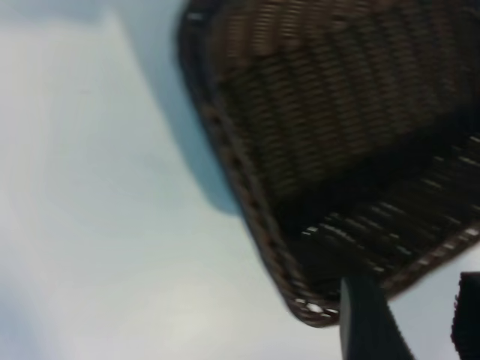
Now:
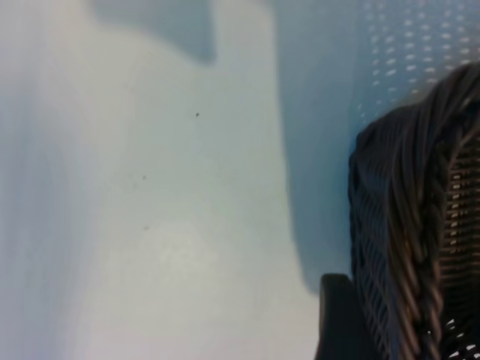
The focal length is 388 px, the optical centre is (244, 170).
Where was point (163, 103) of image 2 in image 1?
[42, 56]
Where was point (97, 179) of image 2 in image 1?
[12, 120]
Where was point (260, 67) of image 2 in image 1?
[102, 17]
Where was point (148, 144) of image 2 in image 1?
[41, 87]
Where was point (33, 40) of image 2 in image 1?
out of view
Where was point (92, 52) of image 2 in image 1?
out of view
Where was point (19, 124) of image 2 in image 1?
out of view
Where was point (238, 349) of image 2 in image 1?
[161, 236]
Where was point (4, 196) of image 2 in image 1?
out of view
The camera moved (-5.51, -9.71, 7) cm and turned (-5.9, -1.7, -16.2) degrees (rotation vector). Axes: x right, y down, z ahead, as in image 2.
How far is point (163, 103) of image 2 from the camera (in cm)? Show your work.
In image 1: (42, 56)
Lens distortion: small
Corrected for the turn = (42, 56) rotated by (5.9, 1.7, 16.2) degrees = (94, -39)
Parallax in y = -39 - 103 = -142 px
Pixels from centre = -39 - 170 = -209 px
Depth = (focal length · move down - pixels from centre · move ahead) / parallax = (388 · (-9.71) - (-209) · 7) / (-142) = (-3767.48 - (-1463)) / (-142) = -2304.48 / (-142) = 16.2 cm
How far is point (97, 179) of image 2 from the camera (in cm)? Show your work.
In image 1: (12, 120)
Lens distortion: small
Corrected for the turn = (12, 120) rotated by (5.9, 1.7, 16.2) degrees = (50, 18)
Parallax in y = 18 - 179 = -161 px
Pixels from centre = 18 - 170 = -152 px
Depth = (focal length · move down - pixels from centre · move ahead) / parallax = (388 · (-9.71) - (-152) · 7) / (-161) = (-3767.48 - (-1064)) / (-161) = -2703.48 / (-161) = 16.8 cm
